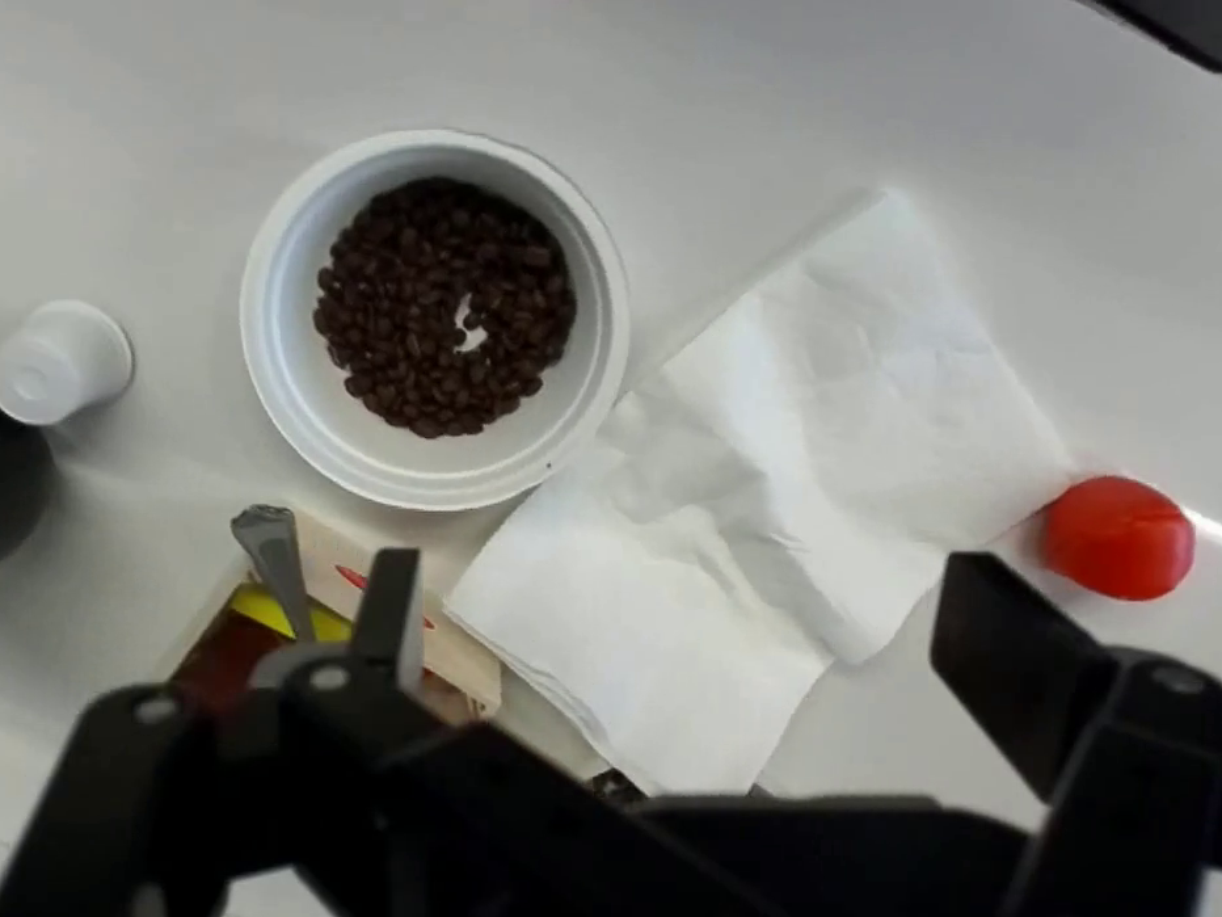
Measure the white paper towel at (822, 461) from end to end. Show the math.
Physical size ~ 25.8 cm
Opposite edges: (562, 709), (975, 318)
Size in the image = sqrt((975 - 562)**2 + (709 - 318)**2) = 569 px
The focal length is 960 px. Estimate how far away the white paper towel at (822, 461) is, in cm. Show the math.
Depth = focal length * physical size / size in the image = 960 * 25.8 / 569 = 43.5 cm
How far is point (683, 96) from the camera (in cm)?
40.3
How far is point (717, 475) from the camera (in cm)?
44.8
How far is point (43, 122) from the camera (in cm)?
40.8
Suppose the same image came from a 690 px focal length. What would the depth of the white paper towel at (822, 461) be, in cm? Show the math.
Depth = focal length * physical size / size in the image = 690 * 25.8 / 569 = 31.3 cm
